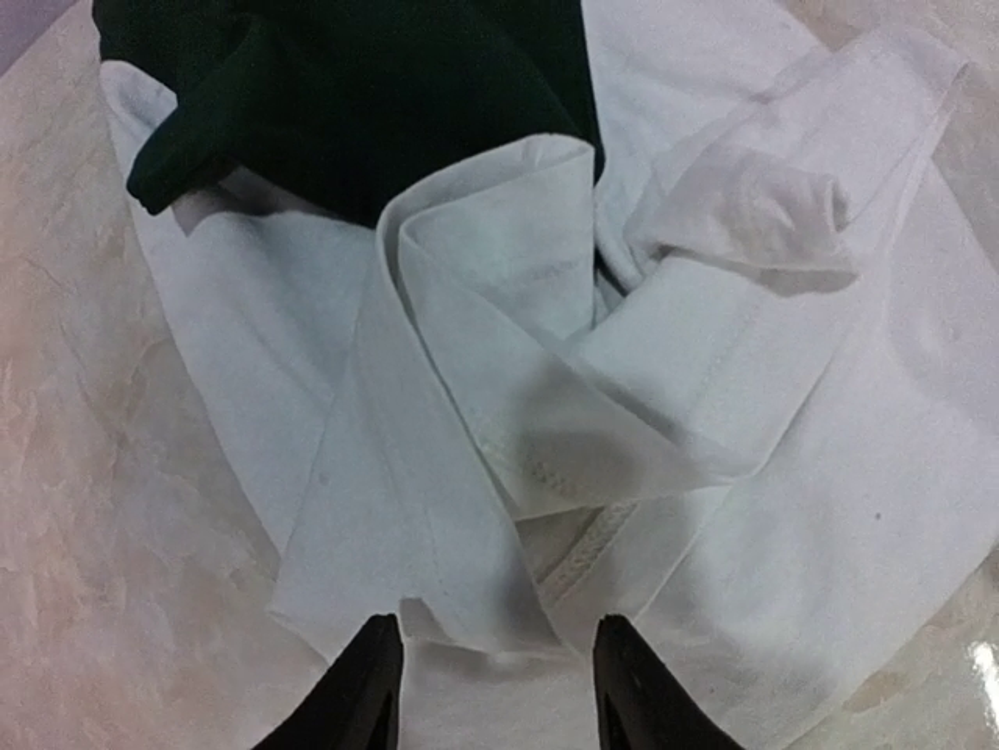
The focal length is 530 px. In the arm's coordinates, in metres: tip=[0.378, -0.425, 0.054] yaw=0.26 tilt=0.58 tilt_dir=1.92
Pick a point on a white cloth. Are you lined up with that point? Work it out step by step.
White cloth: pixel (487, 407)
Where the gripper would land: (499, 629)
Offset right in the image ~ -0.002 m
Offset up in the image ~ 0.046 m
Image right, in the arm's axes = (cos(yaw), sin(yaw)) = (cos(0.26), sin(0.26)) = (0.966, 0.257)
Image up, in the arm's axes = (-sin(yaw), cos(yaw)) = (-0.257, 0.966)
Move = offset right * image right + offset up * image up = -0.002 * (0.966, 0.257) + 0.046 * (-0.257, 0.966) = (-0.014, 0.044) m
New position = tip + move = (0.378, -0.425) + (-0.014, 0.044) = (0.364, -0.381) m
Length of the move = sqrt((-0.014)**2 + 0.044**2) = 0.046 m
Lined up (within 0.02 m)? 0.046 >= 0.02, so no
